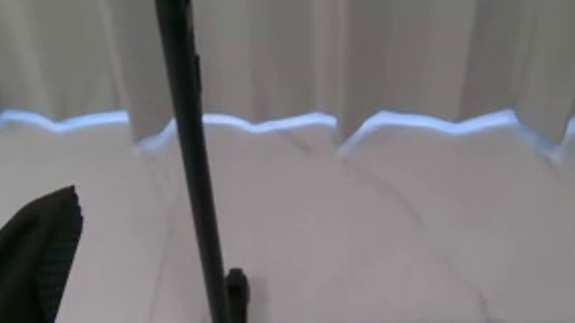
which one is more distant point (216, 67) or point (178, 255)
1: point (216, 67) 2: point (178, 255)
1
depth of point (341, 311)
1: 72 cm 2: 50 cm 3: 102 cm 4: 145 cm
3
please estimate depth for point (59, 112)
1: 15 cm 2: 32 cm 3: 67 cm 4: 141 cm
4
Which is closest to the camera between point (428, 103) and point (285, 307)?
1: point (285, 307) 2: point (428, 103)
1
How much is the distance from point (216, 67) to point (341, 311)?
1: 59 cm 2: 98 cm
1
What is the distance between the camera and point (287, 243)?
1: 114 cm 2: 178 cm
1
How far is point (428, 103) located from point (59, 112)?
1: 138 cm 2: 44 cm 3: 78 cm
3
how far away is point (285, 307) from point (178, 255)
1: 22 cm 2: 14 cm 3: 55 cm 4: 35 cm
1
